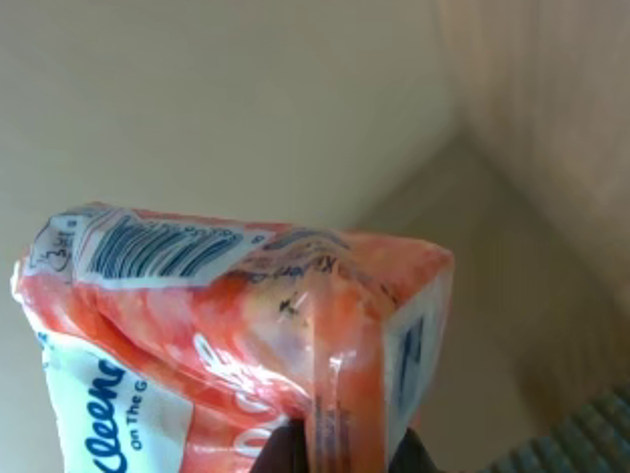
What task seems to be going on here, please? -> The gripper seems to be picking up or moving a small plastic-wrapped packet.
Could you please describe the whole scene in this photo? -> A crinkled plastic packet in orange-red and white, printed with dark blue lettering and a barcode, is seen up close at the dark tips of a gripper. Behind it are blurry, plain beige and brownish surfaces. A dark ridged item is partly visible in the lower right corner.
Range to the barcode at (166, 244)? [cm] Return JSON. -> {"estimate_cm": 10.2}
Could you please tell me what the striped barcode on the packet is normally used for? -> It is normally scanned to identify the product, such as at a shop checkout.
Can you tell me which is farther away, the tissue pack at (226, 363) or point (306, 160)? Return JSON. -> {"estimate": "point (306, 160)"}
